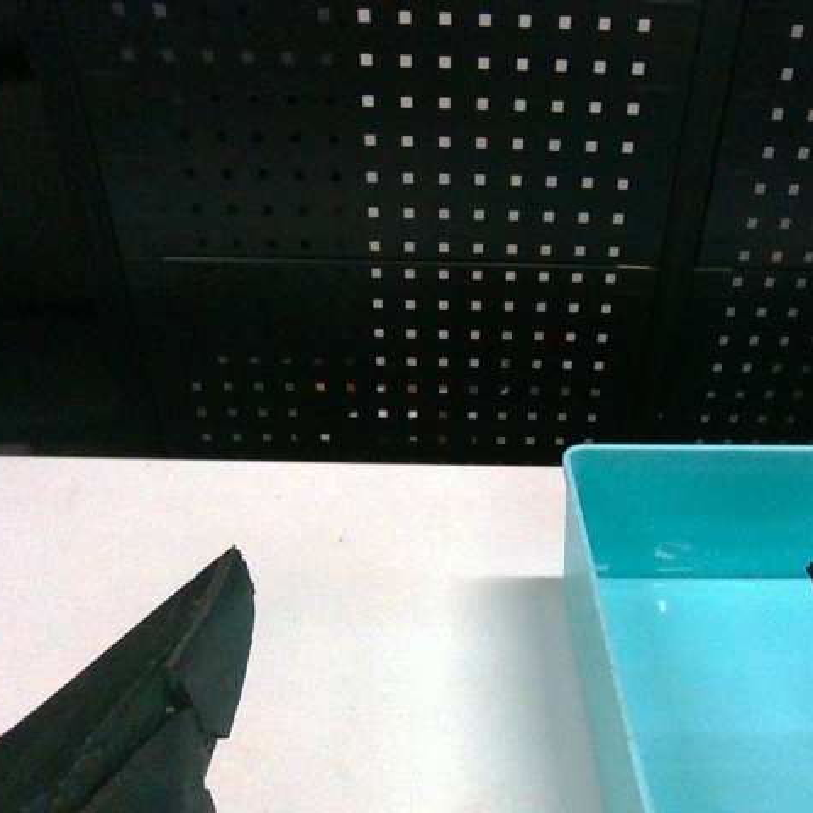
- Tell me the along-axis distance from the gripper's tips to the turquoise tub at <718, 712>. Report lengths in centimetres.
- 15 cm or so.
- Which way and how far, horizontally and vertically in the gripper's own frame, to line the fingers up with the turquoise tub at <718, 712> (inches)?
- It's 4 in right and 9 in down.
